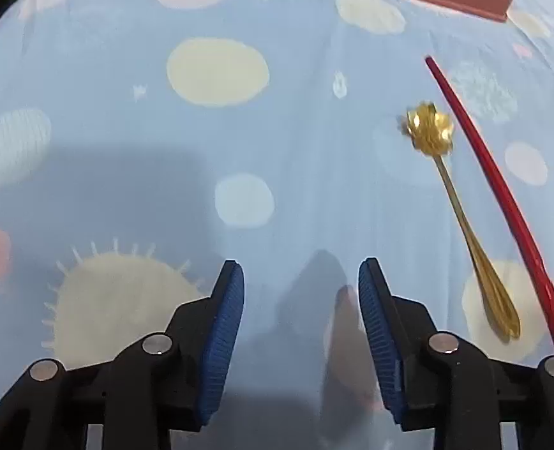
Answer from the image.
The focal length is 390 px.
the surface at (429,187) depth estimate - 16.9 cm
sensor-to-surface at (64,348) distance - 11.9 cm
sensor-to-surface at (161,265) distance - 13.8 cm
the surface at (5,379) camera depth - 10.9 cm
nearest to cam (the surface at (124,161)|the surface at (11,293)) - the surface at (11,293)
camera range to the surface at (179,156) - 16.1 cm
